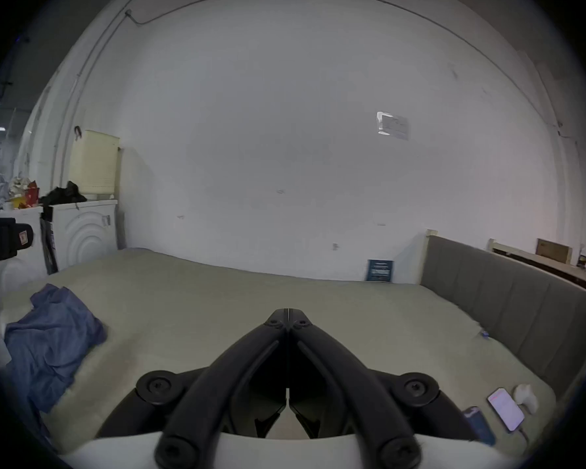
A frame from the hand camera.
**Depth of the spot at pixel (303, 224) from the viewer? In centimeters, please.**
Approximately 103.4 cm.

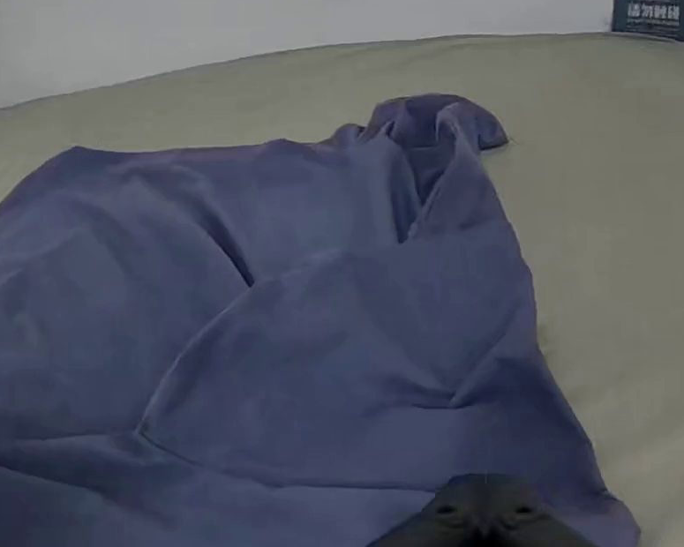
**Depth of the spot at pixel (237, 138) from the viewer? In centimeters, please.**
Approximately 56.6 cm.

